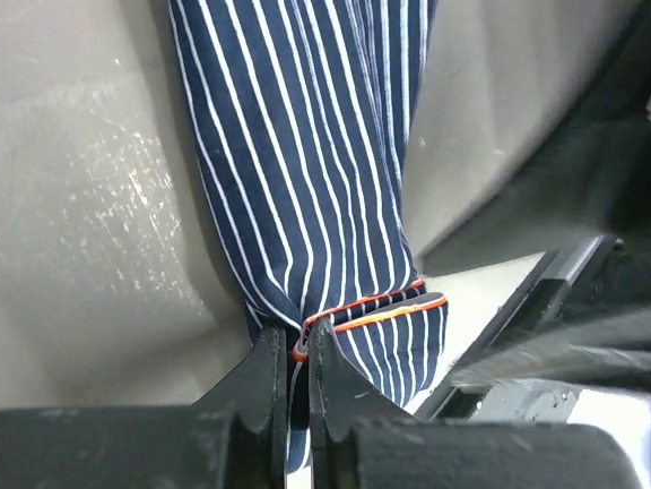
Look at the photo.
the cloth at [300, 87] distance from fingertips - 8 cm
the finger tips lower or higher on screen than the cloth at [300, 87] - lower
